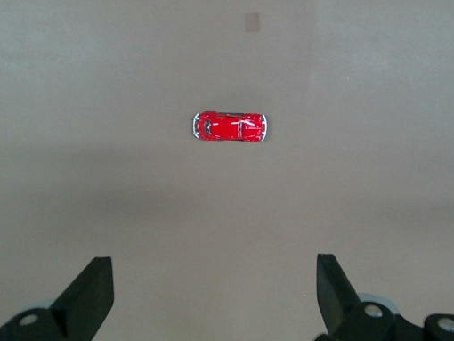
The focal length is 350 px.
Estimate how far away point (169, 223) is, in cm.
58.1
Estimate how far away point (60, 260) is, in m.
0.588
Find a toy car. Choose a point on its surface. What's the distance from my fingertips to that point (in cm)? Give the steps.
Where the fingertips would meet: at (217, 261), depth ≈ 16.4 cm
Toy car: at (211, 125), depth ≈ 53.3 cm
Ahead = object depth - fingertip depth = 53.3 - 16.4 = 36.9 cm
Right of the fingertips ≈ -3.2 cm
Down from the fingertips ≈ -7.2 cm
Straight-line distance = √(ahead² + right² + down²) = √(36.9² + (-3.2)² + (-7.2)²) = 37.7 cm
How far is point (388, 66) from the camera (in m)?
0.547
